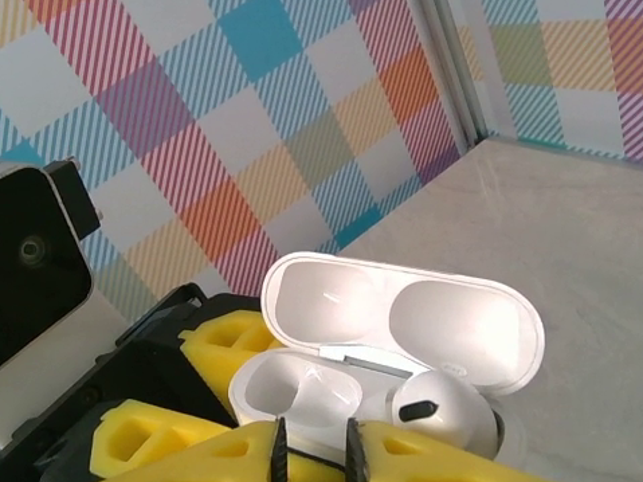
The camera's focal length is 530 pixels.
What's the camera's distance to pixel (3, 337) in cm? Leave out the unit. 12.3
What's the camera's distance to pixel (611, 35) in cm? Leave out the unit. 58.1
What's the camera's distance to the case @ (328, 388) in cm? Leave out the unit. 10.9
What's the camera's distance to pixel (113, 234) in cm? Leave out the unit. 65.4
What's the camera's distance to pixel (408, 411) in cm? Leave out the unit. 8.8
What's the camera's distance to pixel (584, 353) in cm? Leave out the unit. 46.4
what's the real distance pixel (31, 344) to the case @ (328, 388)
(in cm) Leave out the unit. 8.0
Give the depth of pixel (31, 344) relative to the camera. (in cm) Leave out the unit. 13.4
